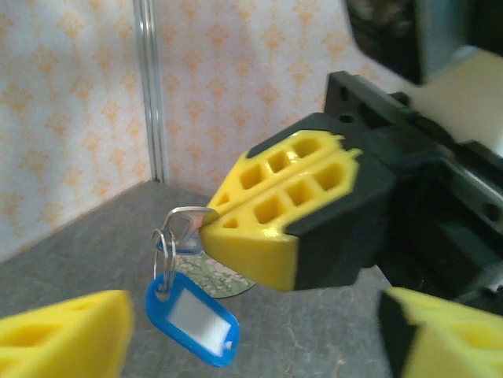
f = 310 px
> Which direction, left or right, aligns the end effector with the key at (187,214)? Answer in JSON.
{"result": "left"}
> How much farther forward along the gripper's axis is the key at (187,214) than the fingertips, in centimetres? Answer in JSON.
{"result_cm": 2.8}
